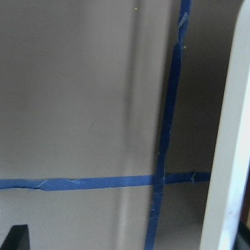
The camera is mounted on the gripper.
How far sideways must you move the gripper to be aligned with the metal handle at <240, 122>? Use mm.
right 48
